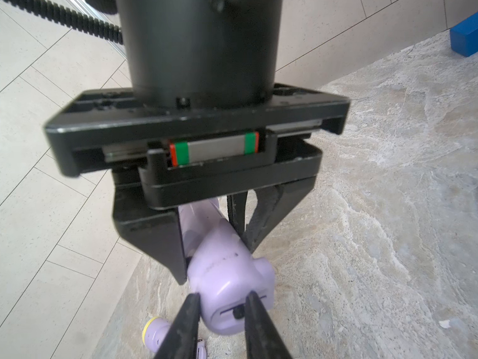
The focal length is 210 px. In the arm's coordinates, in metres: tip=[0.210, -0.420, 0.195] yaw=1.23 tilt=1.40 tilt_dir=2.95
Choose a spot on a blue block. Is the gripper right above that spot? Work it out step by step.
Blue block: at (475, 33)
Spot straight below the gripper: (223, 299)
Gap right in the image ≈ 0.267 m
Gap up in the image ≈ 0.256 m
Image right, in the arm's axes = (cos(yaw), sin(yaw)) = (cos(1.23), sin(1.23)) = (0.334, 0.942)
Image up, in the arm's axes = (-sin(yaw), cos(yaw)) = (-0.942, 0.334)
Move = gap right × image right + gap up × image up = 0.267 × (0.334, 0.942) + 0.256 × (-0.942, 0.334) = (-0.152, 0.337) m
Goal = tip + move = (0.210, -0.420) + (-0.152, 0.337) = (0.058, -0.083) m
Length of the move = √((-0.152)² + 0.337²) = 0.370 m
Lined up (within 0.02 m)? 0.370 ≥ 0.02, so no
